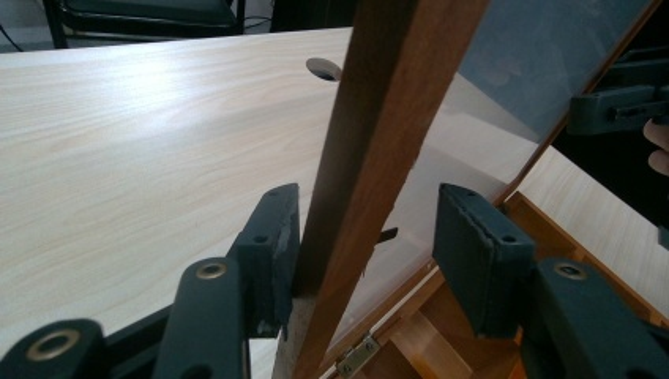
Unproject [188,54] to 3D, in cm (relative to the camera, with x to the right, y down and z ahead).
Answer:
(-15.0, -13.9, 35.0)

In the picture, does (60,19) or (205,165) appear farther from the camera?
(60,19)

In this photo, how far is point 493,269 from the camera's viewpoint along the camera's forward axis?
69 millimetres

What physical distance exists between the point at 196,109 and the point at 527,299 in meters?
0.298

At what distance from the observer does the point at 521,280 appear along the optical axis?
0.229 ft

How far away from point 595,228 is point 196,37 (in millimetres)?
934

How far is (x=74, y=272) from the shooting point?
18.9 cm

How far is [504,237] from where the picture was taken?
0.230 ft

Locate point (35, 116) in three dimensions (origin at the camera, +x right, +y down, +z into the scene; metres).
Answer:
(-0.215, -0.053, 0.243)

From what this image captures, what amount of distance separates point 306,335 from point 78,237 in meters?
0.187

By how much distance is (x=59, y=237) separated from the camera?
19.8 cm

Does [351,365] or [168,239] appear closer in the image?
[351,365]

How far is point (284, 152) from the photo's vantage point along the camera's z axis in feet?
1.005

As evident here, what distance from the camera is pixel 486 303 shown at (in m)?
0.072

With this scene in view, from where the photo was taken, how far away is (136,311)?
0.615 ft

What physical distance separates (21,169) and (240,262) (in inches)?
9.13

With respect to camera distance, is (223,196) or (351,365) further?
(223,196)
